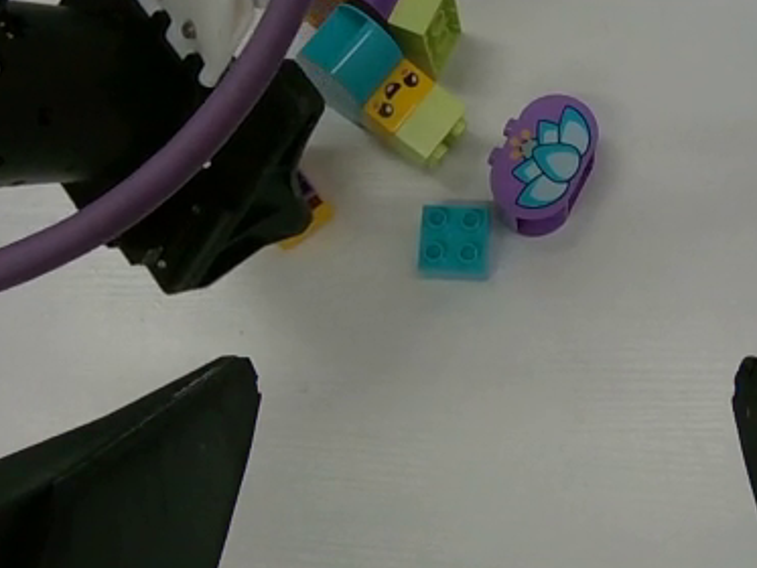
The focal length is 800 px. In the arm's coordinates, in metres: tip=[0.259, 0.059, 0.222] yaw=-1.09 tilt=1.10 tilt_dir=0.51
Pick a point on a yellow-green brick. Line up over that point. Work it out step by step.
Yellow-green brick: at (427, 21)
Where the gripper would land: (527, 426)
Offset right in the picture ≈ -0.042 m
Offset up in the picture ≈ 0.181 m
Picture right, in the arm's axes = (cos(yaw), sin(yaw)) = (cos(-1.09), sin(-1.09)) = (0.462, -0.887)
Picture up, in the arm's axes = (-sin(yaw), cos(yaw)) = (0.887, 0.462)
Move = offset right × picture right + offset up × picture up = -0.042 × (0.462, -0.887) + 0.181 × (0.887, 0.462) = (0.141, 0.121) m
Goal = tip + move = (0.259, 0.059) + (0.141, 0.121) = (0.400, 0.180) m
Distance to move = √(0.141² + 0.121²) = 0.186 m
Already lined up (within 0.02 m)? 0.186 ≥ 0.02, so no
